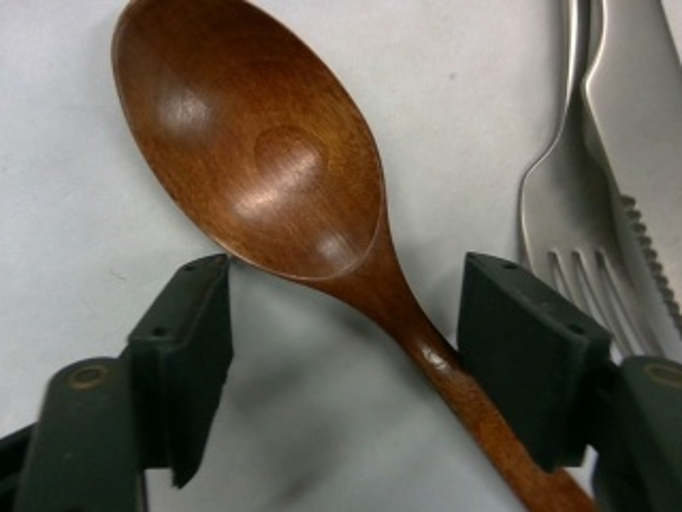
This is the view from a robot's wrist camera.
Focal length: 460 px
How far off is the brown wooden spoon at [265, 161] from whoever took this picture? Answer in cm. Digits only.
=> 9.6
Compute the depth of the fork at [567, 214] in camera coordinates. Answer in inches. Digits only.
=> 4.5
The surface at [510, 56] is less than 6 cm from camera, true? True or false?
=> false
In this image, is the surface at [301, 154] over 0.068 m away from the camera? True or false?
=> true
